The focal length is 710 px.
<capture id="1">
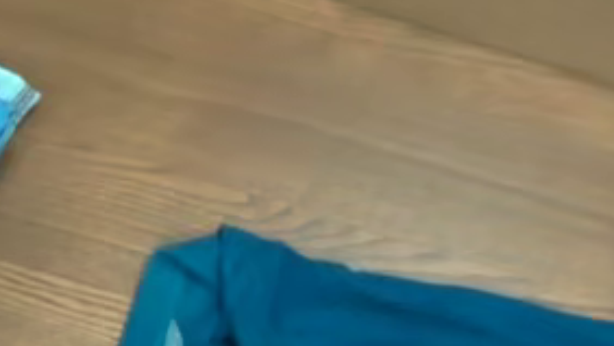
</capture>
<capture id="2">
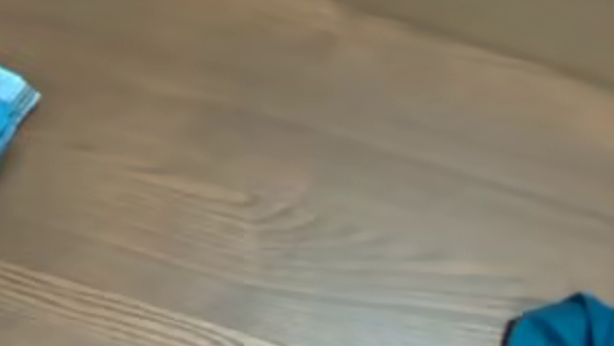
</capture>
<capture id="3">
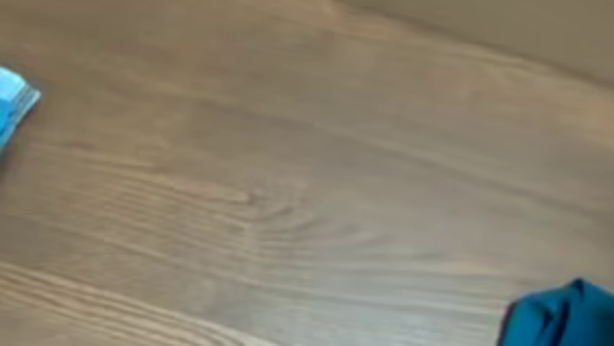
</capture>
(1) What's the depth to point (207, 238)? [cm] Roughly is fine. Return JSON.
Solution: {"result_cm": 62}
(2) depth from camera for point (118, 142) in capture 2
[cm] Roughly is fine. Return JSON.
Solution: {"result_cm": 65}
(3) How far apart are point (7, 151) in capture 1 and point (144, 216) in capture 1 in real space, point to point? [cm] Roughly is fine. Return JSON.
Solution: {"result_cm": 14}
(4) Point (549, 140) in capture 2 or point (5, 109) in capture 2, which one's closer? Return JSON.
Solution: {"result": "point (5, 109) in capture 2"}
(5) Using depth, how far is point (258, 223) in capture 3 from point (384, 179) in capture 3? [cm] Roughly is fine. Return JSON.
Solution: {"result_cm": 13}
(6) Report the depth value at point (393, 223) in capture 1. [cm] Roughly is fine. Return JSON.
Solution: {"result_cm": 66}
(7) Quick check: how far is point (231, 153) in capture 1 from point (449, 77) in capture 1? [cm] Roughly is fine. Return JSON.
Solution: {"result_cm": 25}
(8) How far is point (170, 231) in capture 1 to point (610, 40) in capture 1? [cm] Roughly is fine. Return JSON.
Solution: {"result_cm": 48}
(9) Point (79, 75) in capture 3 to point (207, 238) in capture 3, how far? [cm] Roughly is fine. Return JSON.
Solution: {"result_cm": 21}
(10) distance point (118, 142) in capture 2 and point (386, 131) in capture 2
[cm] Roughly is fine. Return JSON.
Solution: {"result_cm": 26}
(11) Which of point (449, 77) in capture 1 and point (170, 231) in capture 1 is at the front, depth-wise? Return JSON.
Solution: {"result": "point (170, 231) in capture 1"}
